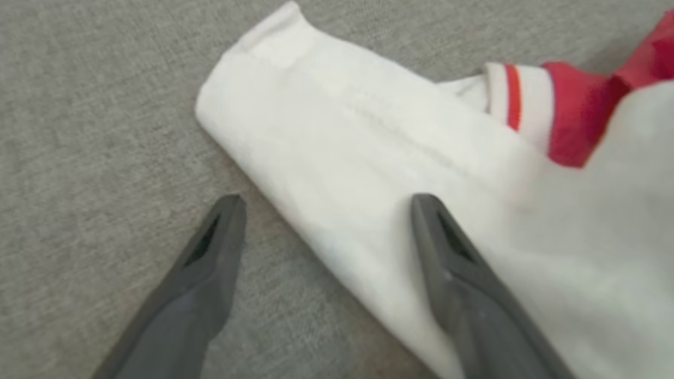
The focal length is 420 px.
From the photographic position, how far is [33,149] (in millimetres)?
89

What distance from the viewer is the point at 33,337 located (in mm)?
79

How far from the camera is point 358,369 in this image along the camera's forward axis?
0.311 feet

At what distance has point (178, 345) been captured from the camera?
0.068m

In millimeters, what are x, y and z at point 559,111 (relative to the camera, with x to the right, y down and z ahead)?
(64, -22, 118)

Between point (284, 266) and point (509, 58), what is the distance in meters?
0.095

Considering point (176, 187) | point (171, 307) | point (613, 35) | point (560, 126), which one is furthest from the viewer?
point (613, 35)

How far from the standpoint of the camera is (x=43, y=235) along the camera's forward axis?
0.276 feet

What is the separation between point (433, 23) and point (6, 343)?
0.132m

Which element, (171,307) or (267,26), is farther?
(267,26)

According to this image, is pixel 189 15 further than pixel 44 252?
Yes

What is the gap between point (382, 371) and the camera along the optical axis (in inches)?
3.78

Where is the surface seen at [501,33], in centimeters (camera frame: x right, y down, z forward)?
(5.4, -5.1, 13.4)

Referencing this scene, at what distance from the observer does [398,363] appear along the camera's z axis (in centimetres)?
9.7

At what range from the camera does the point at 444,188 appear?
0.108 metres

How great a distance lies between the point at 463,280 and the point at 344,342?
33 mm

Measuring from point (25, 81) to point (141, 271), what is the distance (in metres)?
0.052

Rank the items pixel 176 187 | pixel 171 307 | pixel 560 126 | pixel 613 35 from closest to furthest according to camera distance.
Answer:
pixel 171 307 → pixel 176 187 → pixel 560 126 → pixel 613 35

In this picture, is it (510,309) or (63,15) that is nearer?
(510,309)

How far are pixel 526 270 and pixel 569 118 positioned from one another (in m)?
0.048

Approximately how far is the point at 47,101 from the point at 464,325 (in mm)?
100

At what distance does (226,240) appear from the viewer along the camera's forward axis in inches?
3.43

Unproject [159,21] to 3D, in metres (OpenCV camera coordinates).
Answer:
(-0.045, -0.043, 0.106)
